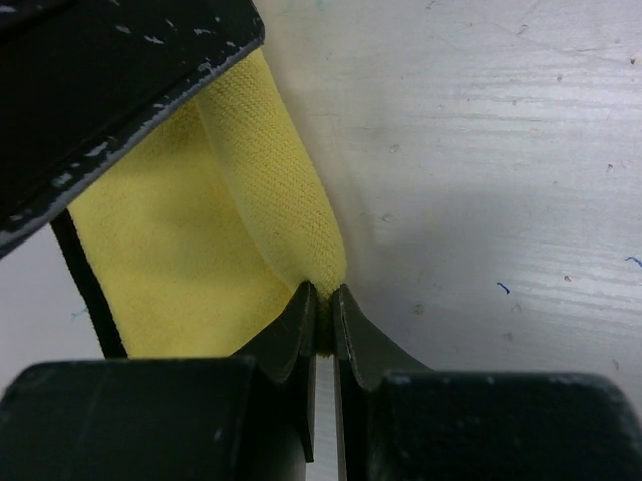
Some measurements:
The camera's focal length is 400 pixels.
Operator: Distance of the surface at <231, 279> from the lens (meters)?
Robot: 0.160m or so.
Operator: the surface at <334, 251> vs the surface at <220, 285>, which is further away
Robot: Looks like the surface at <220, 285>.
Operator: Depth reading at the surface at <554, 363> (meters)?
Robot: Close to 0.134m.
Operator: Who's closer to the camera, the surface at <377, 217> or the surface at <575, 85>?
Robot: The surface at <575, 85> is the nearer one.
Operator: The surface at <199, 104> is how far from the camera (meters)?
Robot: 0.132m.
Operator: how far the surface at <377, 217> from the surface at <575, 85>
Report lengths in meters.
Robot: 0.074m or so.
